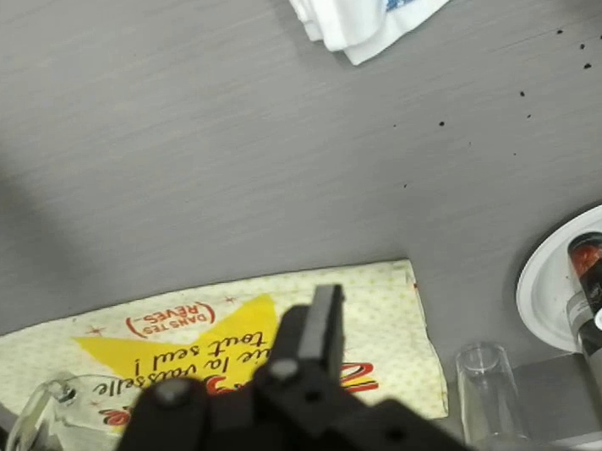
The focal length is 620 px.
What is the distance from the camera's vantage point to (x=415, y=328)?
24.34 inches

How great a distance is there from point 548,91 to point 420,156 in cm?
11.6

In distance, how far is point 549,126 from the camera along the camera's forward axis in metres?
0.48

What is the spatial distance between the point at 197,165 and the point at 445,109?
0.21 meters

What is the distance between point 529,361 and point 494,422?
0.318 ft

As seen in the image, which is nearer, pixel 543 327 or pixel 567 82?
pixel 567 82

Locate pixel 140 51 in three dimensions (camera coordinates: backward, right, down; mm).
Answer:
(-485, -116, -128)

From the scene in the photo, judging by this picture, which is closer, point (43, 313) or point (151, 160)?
point (151, 160)

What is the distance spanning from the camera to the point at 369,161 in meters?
0.53

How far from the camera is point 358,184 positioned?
0.54 m

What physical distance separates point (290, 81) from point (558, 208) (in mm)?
257

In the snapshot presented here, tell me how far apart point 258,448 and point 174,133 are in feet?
1.45

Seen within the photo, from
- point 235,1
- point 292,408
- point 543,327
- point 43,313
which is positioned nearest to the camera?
point 292,408

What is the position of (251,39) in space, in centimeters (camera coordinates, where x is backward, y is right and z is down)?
(-46.9, -3.5, -13.7)

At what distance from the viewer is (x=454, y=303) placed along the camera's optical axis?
61.4cm

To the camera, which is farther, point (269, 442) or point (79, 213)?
point (79, 213)

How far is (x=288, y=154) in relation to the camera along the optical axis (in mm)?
531

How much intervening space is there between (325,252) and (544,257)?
0.679ft

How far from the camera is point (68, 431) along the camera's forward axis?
77.3cm

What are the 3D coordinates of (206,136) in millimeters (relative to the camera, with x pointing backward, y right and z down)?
(-526, -75, -73)

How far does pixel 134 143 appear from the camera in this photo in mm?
538

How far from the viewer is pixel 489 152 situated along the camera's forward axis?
1.658 feet

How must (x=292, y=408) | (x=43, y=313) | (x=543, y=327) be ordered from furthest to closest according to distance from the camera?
(x=43, y=313) > (x=543, y=327) > (x=292, y=408)
